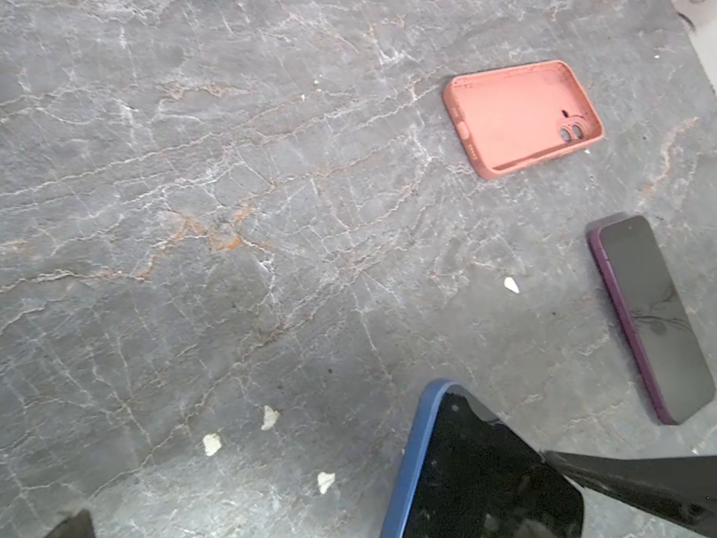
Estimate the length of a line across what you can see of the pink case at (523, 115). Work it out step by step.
Real size ≈ 7.5 cm
Edge pixels: (508, 69), (539, 161)
Apparent size = √((539 − 508)² + (161 − 69)²) = 97 px
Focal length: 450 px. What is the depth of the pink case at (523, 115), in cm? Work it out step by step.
Distance from the camera = focal length × real size ÷ apparent size = 450 × 7.5 ÷ 97 = 34.8 cm
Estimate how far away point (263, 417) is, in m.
0.220
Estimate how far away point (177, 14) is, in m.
0.258
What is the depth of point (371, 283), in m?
0.264
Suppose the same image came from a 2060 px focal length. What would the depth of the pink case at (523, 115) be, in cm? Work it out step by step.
Distance from the camera = focal length × real size ÷ apparent size = 2060 × 7.5 ÷ 97 = 159.3 cm
